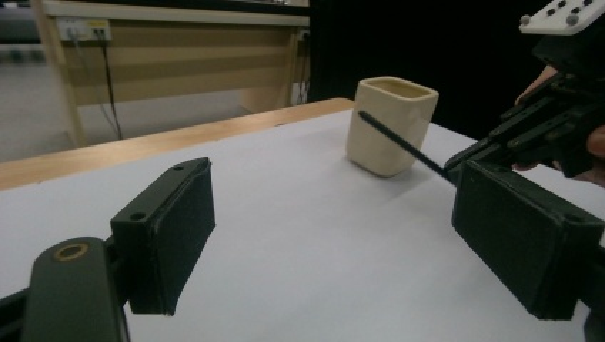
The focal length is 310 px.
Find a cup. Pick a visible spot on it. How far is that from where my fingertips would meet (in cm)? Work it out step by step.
Where the fingertips would meet: pixel (330, 176), depth ≈ 11.2 cm
Cup: pixel (394, 99), depth ≈ 34.7 cm
Forward = object depth - fingertip depth = 34.7 - 11.2 = 23.5 cm
Right of the fingertips ≈ 9.3 cm
Down from the fingertips ≈ -8.3 cm
Straight-line distance = √(forward² + right² + down²) = √(23.5² + 9.3² + (-8.3)²) = 26.6 cm
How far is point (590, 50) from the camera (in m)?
0.182
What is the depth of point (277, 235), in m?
0.289
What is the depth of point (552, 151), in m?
0.202
